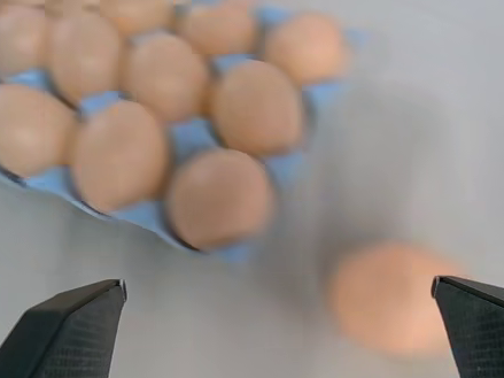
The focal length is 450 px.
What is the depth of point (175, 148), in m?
0.193
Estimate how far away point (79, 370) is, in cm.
7.6
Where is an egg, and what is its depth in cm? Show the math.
Position in the image: (121, 147)
Edges: (71, 170), (166, 141)
Size in pixels = √((166 - 71)² + (170 - 141)²) = 99 px
Physical size ≈ 4.0 cm
Depth = focal length · physical size / size in pixels = 450 · 4.0 / 99 = 18.2 cm
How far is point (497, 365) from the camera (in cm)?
7.8
